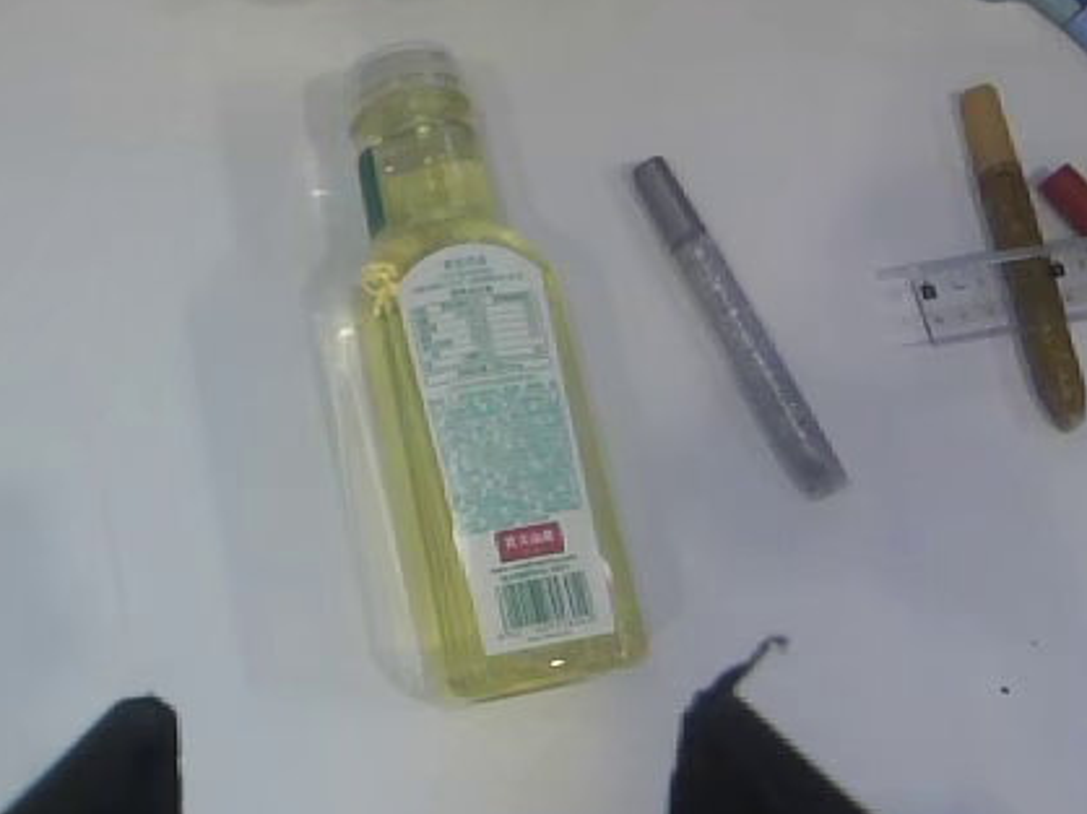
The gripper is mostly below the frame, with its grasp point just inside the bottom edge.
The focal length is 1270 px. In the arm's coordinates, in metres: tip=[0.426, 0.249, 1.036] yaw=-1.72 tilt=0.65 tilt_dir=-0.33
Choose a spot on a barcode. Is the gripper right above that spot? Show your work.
Barcode: at (550, 599)
Where the gripper would land: (290, 793)
Offset right in the picture ≈ 0.065 m
Offset up in the picture ≈ 0.050 m
Picture right, in the arm's axes = (cos(yaw), sin(yaw)) = (cos(-1.72), sin(-1.72)) = (-0.149, -0.989)
Picture up, in the arm's axes = (-sin(yaw), cos(yaw)) = (0.989, -0.149)
Move = offset right × picture right + offset up × picture up = 0.065 × (-0.149, -0.989) + 0.050 × (0.989, -0.149) = (0.040, -0.072) m
New position = tip + move = (0.426, 0.249) + (0.040, -0.072) = (0.466, 0.177) m
Length of the move = √(0.040² + (-0.072)²) = 0.082 m
Lined up (within 0.02 m)? 0.082 ≥ 0.02, so no
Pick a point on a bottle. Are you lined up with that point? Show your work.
Bottle: at (497, 495)
Where the gripper would land: (290, 793)
Offset right in the picture ≈ 0.052 m
Offset up in the picture ≈ 0.080 m
Picture right, in the arm's axes = (cos(yaw), sin(yaw)) = (cos(-1.72), sin(-1.72)) = (-0.149, -0.989)
Picture up, in the arm's axes = (-sin(yaw), cos(yaw)) = (0.989, -0.149)
Move = offset right × picture right + offset up × picture up = 0.052 × (-0.149, -0.989) + 0.080 × (0.989, -0.149) = (0.071, -0.063) m
New position = tip + move = (0.426, 0.249) + (0.071, -0.063) = (0.497, 0.186) m
Length of the move = √(0.071² + (-0.063)²) = 0.095 m
Lined up (within 0.02 m)? 0.095 ≥ 0.02, so no
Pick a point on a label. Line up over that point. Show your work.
Label: at (474, 300)
Where the gripper would land: (290, 793)
Offset right in the picture ≈ 0.045 m
Offset up in the picture ≈ 0.136 m
Picture right, in the arm's axes = (cos(yaw), sin(yaw)) = (cos(-1.72), sin(-1.72)) = (-0.149, -0.989)
Picture up, in the arm's axes = (-sin(yaw), cos(yaw)) = (0.989, -0.149)
Move = offset right × picture right + offset up × picture up = 0.045 × (-0.149, -0.989) + 0.136 × (0.989, -0.149) = (0.128, -0.065) m
New position = tip + move = (0.426, 0.249) + (0.128, -0.065) = (0.554, 0.184) m
Length of the move = √(0.128² + (-0.065)²) = 0.144 m
Lined up before moving (within 0.02 m)? 0.144 ≥ 0.02, so no
